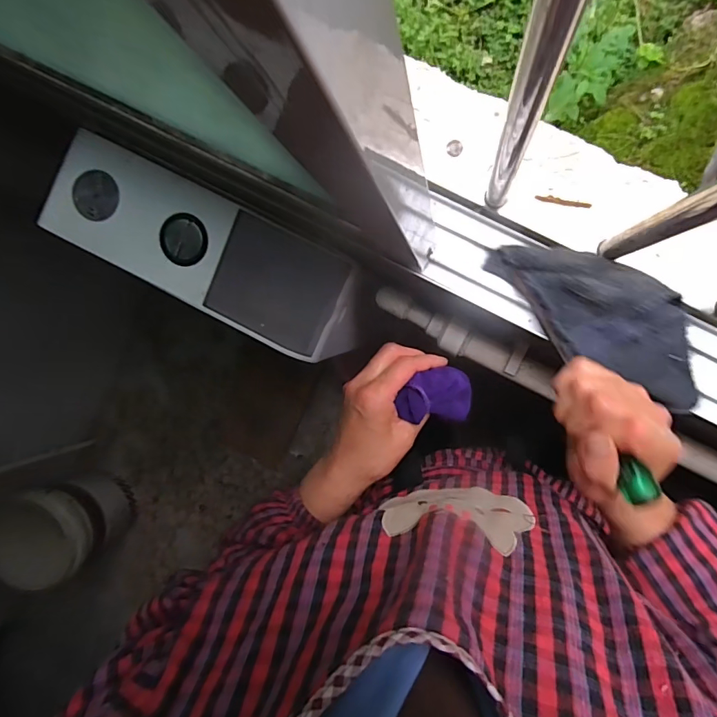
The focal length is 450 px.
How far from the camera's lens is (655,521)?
1.097 feet

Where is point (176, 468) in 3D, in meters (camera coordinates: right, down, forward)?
(-0.606, 0.374, 1.526)

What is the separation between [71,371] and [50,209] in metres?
1.038

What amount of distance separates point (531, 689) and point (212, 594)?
0.183m

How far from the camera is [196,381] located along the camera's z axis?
1.587 meters

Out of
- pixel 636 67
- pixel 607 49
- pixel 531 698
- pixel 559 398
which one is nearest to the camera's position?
pixel 531 698

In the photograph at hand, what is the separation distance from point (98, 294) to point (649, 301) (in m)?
1.510

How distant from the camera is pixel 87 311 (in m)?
1.422

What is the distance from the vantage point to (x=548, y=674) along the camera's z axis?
187 millimetres

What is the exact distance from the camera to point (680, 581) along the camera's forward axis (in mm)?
312

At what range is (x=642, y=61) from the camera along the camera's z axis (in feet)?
6.584

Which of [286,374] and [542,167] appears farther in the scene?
[286,374]

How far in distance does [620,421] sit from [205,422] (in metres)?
1.452

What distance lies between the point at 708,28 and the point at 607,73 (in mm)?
385

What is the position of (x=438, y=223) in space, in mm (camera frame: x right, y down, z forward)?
(74, -123, 413)

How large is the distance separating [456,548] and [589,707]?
9.4 cm

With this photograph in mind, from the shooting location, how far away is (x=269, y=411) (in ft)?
5.029

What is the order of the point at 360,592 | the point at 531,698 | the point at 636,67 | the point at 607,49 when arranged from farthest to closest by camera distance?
the point at 636,67 → the point at 607,49 → the point at 360,592 → the point at 531,698

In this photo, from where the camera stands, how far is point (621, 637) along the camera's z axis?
21.3 cm

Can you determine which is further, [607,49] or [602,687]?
[607,49]

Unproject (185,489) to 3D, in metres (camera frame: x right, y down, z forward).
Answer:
(-0.585, 0.448, 1.537)

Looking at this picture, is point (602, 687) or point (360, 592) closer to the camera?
point (602, 687)

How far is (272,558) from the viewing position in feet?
0.933
